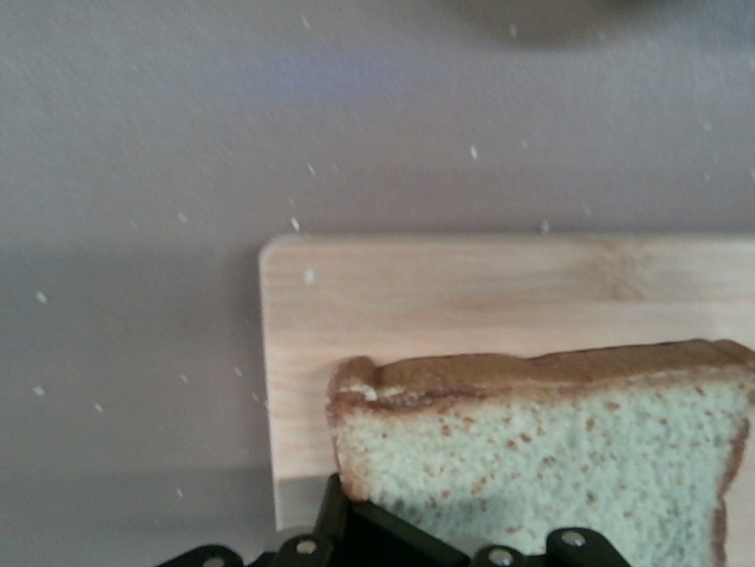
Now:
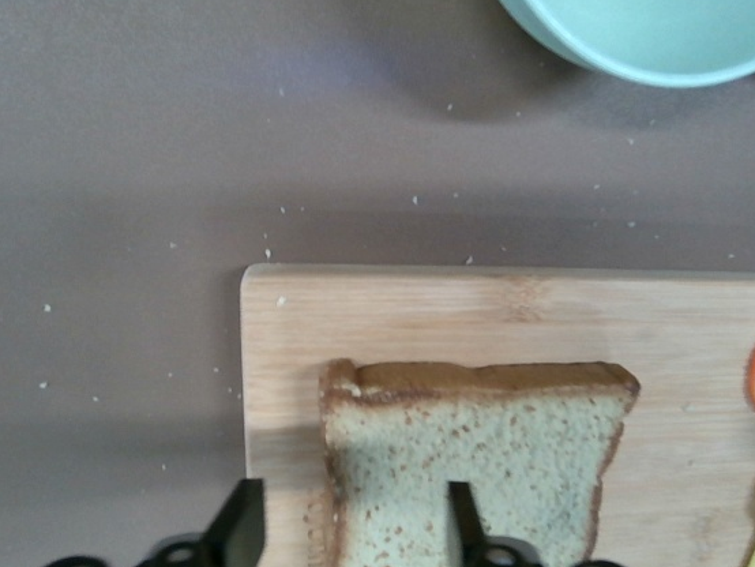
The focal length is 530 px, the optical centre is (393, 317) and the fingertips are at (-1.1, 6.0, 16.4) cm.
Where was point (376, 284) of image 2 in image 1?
[429, 255]
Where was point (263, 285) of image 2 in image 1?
[288, 259]
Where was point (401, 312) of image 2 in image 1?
[461, 290]
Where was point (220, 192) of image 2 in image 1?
[235, 149]
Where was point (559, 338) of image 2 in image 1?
[669, 320]
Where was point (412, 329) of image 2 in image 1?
[476, 311]
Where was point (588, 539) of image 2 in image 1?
out of view
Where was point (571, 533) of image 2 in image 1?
out of view
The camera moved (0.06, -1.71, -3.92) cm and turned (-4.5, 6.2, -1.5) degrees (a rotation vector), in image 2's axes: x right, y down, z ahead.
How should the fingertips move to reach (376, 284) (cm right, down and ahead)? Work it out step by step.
Same point in image 1: (429, 255)
Lens distortion: small
With the camera's turn undone = (429, 255) rotated by (4.5, -6.2, 1.5) degrees = (374, 213)
Disparity in y = 213 - 284 = -71 px
Pixels from centre = 213 - 317 = -104 px
Depth = (focal length × move down - pixels from centre × move ahead) / disparity = (530 × (-1.71) - (-104) × (-3.92)) / (-71) = (-906.3 - 407.68) / (-71) = -1313.98 / (-71) = 18.5 cm
Right of the camera = (x - centre x) × depth / focal length = (376 - 393) × 18.5 / 530 = -0.6 cm
Down from the camera = (y - centre y) × depth / focal length = (284 - 317) × 18.5 / 530 = -1.2 cm
Offset = (right, down, depth) - fingertips = (-0.6, -1.2, 18.5) - (-1.1, 6.0, 16.4) = (0.5, -7.2, 2.1) cm
Between the fingers? no
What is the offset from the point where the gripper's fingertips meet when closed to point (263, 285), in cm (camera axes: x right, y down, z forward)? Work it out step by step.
Same point in image 1: (288, 259)
Lens distortion: small
With the camera's turn undone = (288, 259) rotated by (4.5, -6.2, 1.5) degrees = (227, 211)
Disparity in y = 211 - 285 = -74 px
Pixels from centre = 211 - 317 = -106 px
Depth = (focal length × move down - pixels from centre × move ahead) / disparity = (530 × (-1.71) - (-106) × (-3.92)) / (-74) = (-906.3 - 415.52) / (-74) = -1321.82 / (-74) = 17.9 cm
Right of the camera = (x - centre x) × depth / focal length = (263 - 393) × 17.9 / 530 = -4.4 cm
Down from the camera = (y - centre y) × depth / focal length = (285 - 317) × 17.9 / 530 = -1.1 cm
Offset = (right, down, depth) - fingertips = (-4.4, -1.1, 17.9) - (-1.1, 6.0, 16.4) = (-3.3, -7.1, 1.5) cm
Between the fingers? no
